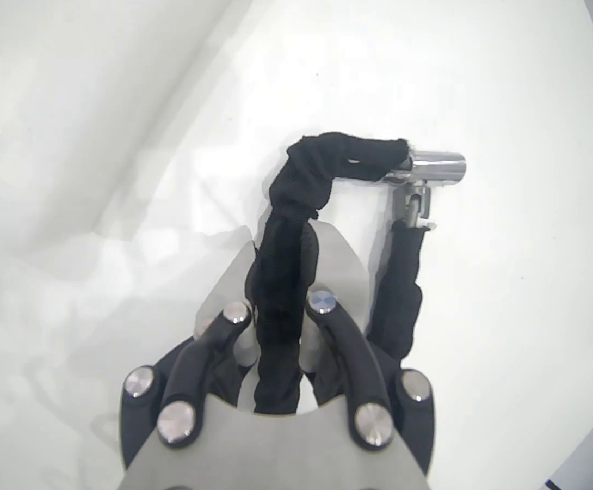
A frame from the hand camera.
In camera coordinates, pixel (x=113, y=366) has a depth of 5 in.
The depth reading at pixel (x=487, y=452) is 9 in.
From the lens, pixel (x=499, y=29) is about 6 in away.
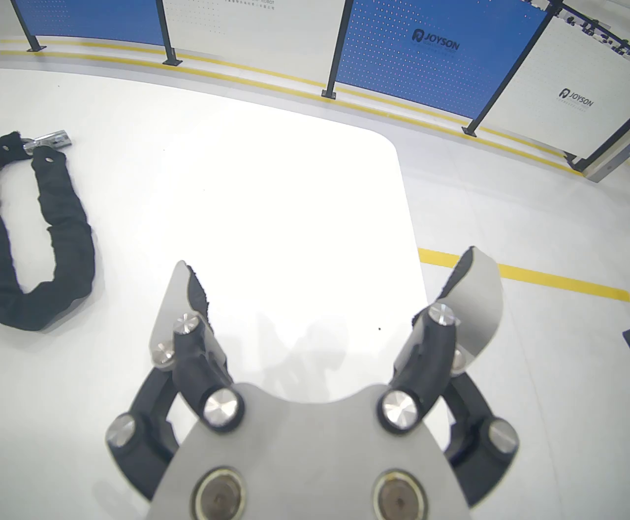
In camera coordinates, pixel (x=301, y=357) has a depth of 8 in.
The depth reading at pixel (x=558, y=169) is 81 in.
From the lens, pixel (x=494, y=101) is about 72 in away.
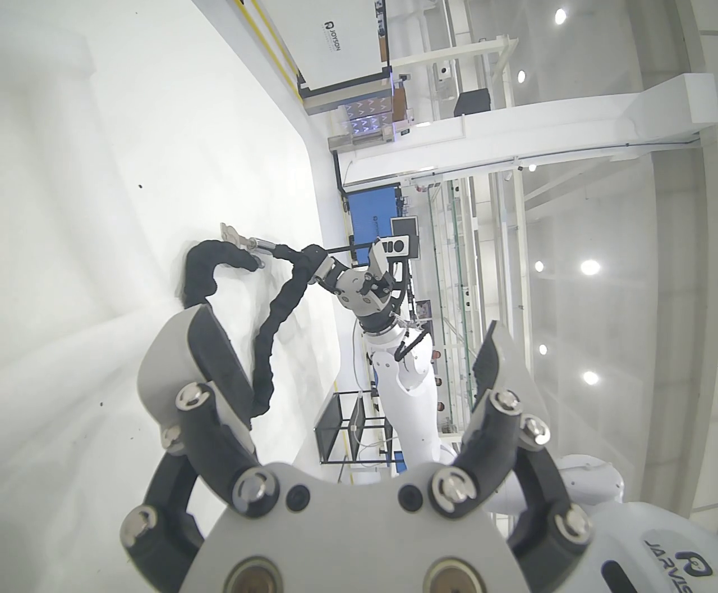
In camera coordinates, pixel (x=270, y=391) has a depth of 14 in.
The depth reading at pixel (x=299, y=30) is 84 in.
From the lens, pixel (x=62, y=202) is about 5 in away.
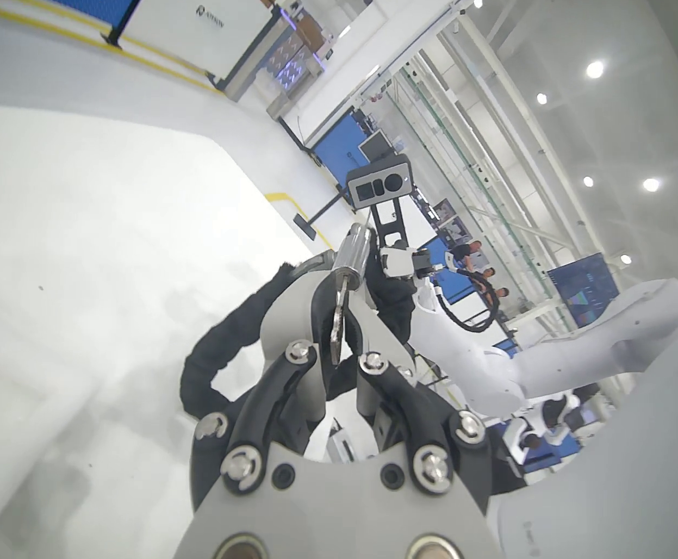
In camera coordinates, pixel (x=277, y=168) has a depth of 117 in.
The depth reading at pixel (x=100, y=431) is 7 in.
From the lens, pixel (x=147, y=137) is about 17 in away.
